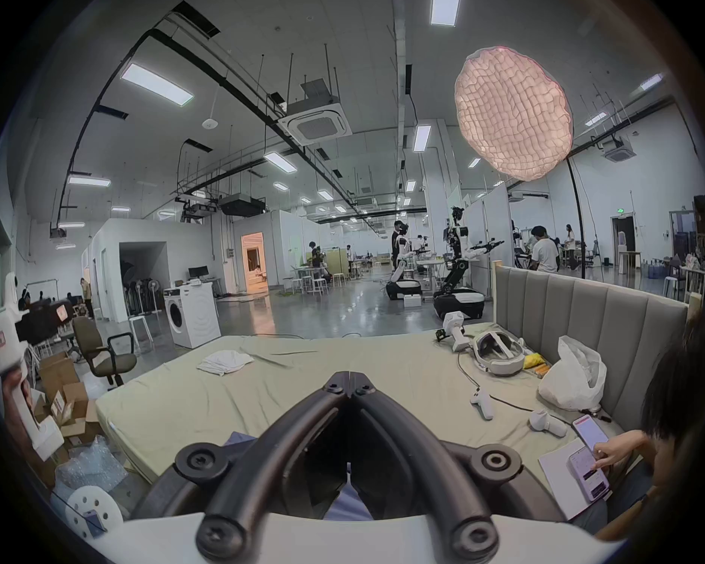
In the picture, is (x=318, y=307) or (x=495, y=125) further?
(x=318, y=307)

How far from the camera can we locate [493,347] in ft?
2.70

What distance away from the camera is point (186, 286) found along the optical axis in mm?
2247

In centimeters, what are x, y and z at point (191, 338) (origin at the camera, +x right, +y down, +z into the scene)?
(-213.7, 75.4, 225.7)

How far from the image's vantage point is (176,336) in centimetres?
232.8

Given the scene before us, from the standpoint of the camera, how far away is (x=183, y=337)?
2.27m

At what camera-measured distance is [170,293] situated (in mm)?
2216

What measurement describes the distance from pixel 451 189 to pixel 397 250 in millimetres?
3172

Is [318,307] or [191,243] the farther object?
[191,243]

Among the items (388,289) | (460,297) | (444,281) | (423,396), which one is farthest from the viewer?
(388,289)

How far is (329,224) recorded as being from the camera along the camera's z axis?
8095 mm

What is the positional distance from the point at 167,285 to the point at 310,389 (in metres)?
7.90

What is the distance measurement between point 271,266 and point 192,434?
306.08 inches

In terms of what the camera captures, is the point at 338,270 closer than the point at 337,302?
No

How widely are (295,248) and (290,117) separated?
5.63 metres

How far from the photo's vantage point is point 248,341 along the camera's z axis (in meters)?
1.34

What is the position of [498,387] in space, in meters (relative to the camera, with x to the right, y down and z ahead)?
(0.515, 0.371, 0.577)

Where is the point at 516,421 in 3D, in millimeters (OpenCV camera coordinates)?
(468, 398, 401)

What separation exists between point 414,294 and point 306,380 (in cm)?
346.4

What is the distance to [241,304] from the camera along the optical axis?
18.506ft

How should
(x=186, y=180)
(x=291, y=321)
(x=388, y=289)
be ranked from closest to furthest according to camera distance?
(x=291, y=321)
(x=388, y=289)
(x=186, y=180)

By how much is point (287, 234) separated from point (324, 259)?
1.68m

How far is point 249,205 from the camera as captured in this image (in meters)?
6.65
